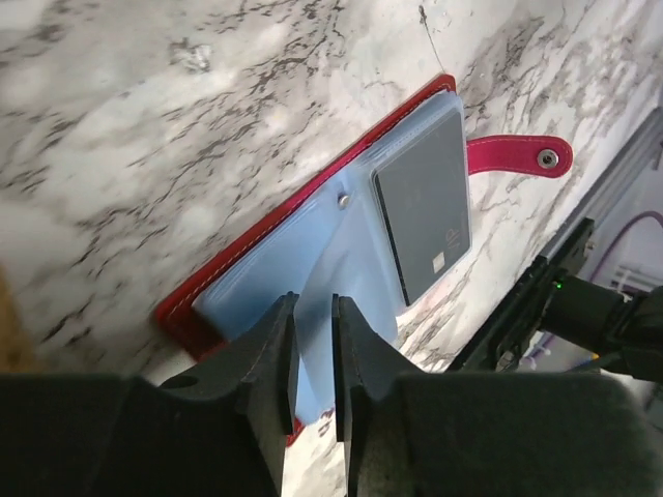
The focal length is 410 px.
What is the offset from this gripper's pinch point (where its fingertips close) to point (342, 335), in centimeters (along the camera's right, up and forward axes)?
(0.9, -0.2, -4.5)

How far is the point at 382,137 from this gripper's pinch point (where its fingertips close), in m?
0.07

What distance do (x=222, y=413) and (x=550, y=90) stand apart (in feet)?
0.95

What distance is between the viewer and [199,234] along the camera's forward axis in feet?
0.42

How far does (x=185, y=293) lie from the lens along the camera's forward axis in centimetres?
13.1

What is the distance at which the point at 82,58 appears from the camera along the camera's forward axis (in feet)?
0.30

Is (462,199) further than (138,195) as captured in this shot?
Yes

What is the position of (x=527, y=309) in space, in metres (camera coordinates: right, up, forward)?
(0.182, -0.052, 0.381)

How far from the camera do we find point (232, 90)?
0.12m

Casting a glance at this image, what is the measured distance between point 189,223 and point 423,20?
0.12m

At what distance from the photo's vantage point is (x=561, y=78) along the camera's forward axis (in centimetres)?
26.9

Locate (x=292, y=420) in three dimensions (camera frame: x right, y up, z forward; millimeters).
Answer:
(-13, -51, 123)

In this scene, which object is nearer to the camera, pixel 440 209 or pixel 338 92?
pixel 338 92

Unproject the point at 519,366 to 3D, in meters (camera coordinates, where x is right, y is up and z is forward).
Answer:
(0.210, -0.128, 0.460)

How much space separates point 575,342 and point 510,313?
0.09 meters

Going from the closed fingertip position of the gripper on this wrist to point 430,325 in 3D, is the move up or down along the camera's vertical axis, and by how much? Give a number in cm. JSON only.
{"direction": "down", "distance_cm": 2.9}

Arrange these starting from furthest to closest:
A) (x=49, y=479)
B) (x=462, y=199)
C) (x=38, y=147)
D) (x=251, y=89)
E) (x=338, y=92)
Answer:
(x=462, y=199)
(x=338, y=92)
(x=251, y=89)
(x=38, y=147)
(x=49, y=479)

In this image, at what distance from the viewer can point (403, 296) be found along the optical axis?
0.21 metres

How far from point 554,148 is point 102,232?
0.633 ft

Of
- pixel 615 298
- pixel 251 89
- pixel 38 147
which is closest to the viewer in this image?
pixel 38 147

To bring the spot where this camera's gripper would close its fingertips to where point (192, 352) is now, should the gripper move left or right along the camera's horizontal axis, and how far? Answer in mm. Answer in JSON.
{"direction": "left", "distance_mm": 43}

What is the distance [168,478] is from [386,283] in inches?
6.01

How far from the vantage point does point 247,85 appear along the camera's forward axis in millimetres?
121

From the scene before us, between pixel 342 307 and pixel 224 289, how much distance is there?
0.129 feet

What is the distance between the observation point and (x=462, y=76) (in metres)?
0.19

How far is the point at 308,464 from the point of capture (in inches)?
8.95

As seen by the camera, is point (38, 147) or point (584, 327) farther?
point (584, 327)
